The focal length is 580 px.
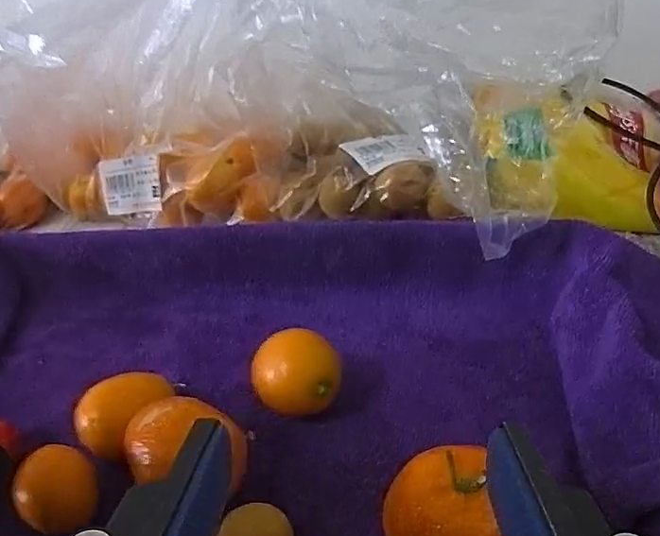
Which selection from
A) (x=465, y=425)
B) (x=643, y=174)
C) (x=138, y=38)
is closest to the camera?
(x=465, y=425)

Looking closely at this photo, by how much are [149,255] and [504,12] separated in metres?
0.208

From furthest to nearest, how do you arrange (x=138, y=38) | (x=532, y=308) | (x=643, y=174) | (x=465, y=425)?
1. (x=643, y=174)
2. (x=138, y=38)
3. (x=532, y=308)
4. (x=465, y=425)

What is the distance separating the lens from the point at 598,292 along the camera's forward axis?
0.217 m

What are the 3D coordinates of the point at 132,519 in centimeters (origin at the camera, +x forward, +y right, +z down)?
(7.9, -3.0, 3.8)

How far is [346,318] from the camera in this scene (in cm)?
27.1

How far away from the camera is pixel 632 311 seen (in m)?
0.202

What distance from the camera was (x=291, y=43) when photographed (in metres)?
0.270

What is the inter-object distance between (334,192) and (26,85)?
0.176m

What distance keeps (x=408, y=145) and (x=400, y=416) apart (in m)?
0.176

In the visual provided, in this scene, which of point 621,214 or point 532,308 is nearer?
point 532,308

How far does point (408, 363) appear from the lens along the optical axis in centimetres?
24.4

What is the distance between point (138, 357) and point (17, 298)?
0.097 meters

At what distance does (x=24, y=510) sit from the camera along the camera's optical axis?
0.172 metres

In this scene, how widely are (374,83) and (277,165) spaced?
0.108m

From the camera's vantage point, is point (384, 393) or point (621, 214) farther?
point (621, 214)

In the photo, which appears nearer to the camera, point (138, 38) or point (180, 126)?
point (138, 38)

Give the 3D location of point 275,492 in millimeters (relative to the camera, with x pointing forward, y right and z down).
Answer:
(198, -20, 80)

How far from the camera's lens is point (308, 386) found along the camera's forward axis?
216mm

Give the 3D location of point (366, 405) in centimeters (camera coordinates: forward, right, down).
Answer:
(22.7, 1.4, 5.5)

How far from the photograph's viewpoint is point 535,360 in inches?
9.14

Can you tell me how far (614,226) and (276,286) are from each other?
0.181 metres

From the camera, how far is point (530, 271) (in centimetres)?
25.6
